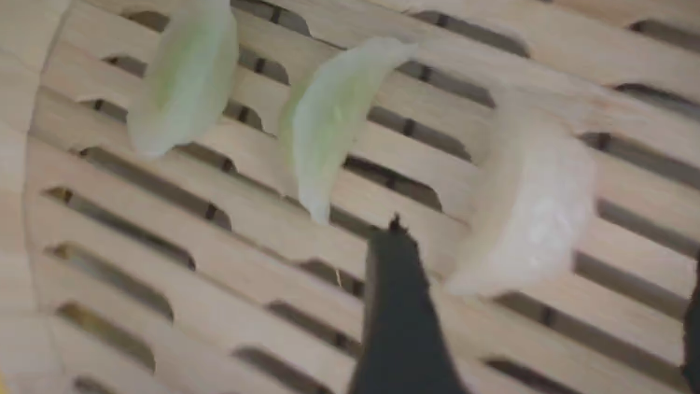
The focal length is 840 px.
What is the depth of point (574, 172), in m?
0.200
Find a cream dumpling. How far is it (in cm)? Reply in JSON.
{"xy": [531, 207], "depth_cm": 20.0}
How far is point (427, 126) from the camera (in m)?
0.219
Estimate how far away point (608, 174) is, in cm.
19.8
